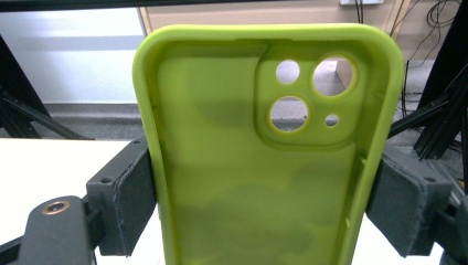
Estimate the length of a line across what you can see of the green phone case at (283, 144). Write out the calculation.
Actual span: about 7.2 cm
Opposite edges: (148, 144), (384, 144)
Apparent span = 384 - 148 = 236 px
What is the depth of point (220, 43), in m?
0.068
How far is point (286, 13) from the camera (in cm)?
109.7
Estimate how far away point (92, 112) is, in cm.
156.1
